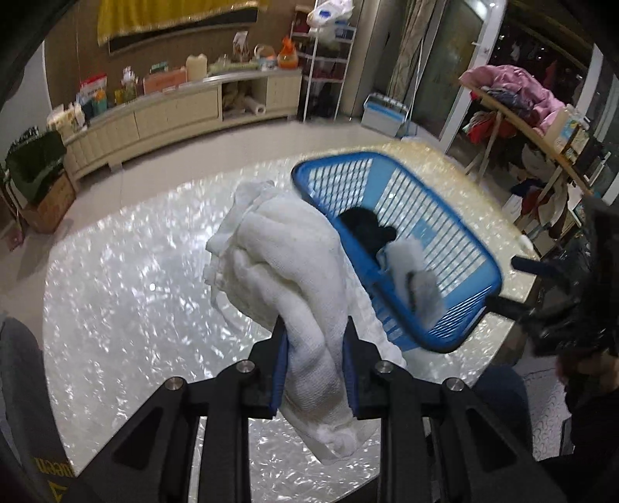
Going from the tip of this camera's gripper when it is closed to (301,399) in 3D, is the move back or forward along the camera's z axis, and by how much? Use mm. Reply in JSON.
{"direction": "back", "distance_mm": 28}

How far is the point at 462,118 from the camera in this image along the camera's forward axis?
1.38 metres

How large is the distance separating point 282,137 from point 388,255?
1.44 meters

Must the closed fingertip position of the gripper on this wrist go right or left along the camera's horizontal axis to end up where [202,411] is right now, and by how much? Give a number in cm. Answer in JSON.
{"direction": "left", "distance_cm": 3.9}

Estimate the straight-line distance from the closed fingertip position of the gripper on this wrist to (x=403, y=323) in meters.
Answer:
0.09

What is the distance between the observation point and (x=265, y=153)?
1272 mm

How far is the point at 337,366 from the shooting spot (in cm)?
10.6

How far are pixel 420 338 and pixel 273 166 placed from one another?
453mm

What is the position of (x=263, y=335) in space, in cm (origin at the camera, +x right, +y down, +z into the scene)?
(-6.3, 9.7, 28.7)

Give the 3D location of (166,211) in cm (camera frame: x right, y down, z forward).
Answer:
(-27.4, -9.0, 37.7)

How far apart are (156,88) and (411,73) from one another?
192.7 centimetres

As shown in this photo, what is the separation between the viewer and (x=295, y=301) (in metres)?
0.11

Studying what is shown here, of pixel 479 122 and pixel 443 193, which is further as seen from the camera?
pixel 479 122

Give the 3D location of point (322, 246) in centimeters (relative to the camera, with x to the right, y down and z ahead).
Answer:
(0.5, -0.6, 11.3)

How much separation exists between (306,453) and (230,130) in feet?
5.65

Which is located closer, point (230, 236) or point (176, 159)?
point (230, 236)

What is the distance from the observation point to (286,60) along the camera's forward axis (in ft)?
3.82

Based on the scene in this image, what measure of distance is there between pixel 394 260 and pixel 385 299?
7.6 cm

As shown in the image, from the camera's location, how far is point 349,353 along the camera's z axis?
3.55 inches

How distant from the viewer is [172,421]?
4.8 cm

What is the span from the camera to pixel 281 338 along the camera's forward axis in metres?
0.10

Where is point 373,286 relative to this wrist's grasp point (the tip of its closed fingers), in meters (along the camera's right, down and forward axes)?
(0.052, -0.011, 0.067)

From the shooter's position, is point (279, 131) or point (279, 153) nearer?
point (279, 153)

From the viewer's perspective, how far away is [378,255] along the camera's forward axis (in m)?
0.28

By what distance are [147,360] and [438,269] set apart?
42.5cm

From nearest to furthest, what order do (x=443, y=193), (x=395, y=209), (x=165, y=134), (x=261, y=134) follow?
(x=395, y=209)
(x=443, y=193)
(x=165, y=134)
(x=261, y=134)

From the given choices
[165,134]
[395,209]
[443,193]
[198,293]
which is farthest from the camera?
[165,134]
